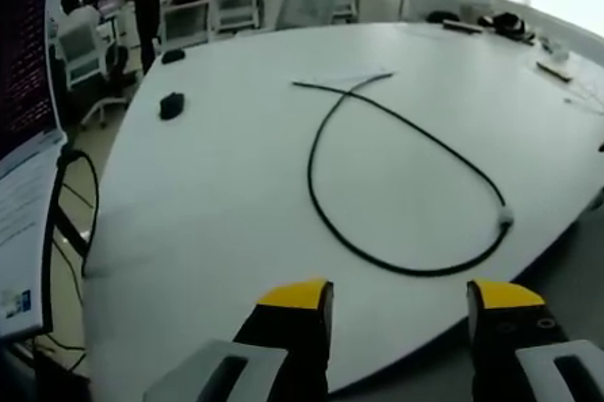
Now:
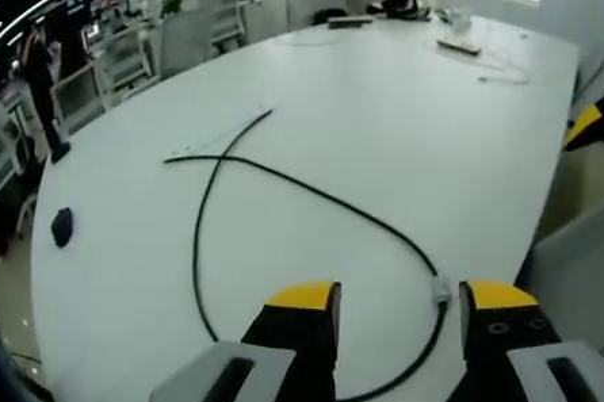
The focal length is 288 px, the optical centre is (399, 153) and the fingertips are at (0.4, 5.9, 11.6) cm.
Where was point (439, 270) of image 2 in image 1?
[507, 202]
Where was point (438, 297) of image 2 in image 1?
[503, 219]
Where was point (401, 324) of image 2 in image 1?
[465, 232]
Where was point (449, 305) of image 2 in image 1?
[511, 226]
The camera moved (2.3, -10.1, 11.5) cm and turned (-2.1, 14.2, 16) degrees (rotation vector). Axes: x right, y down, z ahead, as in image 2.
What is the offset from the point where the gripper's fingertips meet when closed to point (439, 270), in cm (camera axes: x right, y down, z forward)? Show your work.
In image 1: (507, 202)
Lens distortion: small
Corrected for the turn = (507, 202) rotated by (2.1, -14.2, -16) degrees = (439, 169)
Disparity in y = 169 - 270 = -101 px
Pixels from centre = 169 - 153 = 16 px
Depth = (focal length * move down - pixels from centre * move ahead) / disparity = (288 * (-10.1) - 16 * 11.5) / (-101) = (-2908.8 - 184) / (-101) = -3092.8 / (-101) = 30.6 cm
Right of the camera: about 4.6 cm
Down from the camera: about 13.3 cm
From the fingertips = (right, down, depth) - fingertips = (4.6, 13.3, 30.6) - (0.4, 5.9, 11.6) = (4.2, 7.4, 19.0) cm
Would closing now pinch that exact spot? no
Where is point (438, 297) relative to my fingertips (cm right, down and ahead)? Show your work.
In image 1: (503, 219)
Lens distortion: too large to triangulate
Depth: about 27.2 cm
Right of the camera: about 4.0 cm
Down from the camera: about 15.0 cm
From the fingertips = (right, down, depth) - fingertips = (4.0, 15.0, 27.2) - (0.4, 5.9, 11.6) = (3.6, 9.1, 15.6) cm
Would closing now pinch that exact spot? no
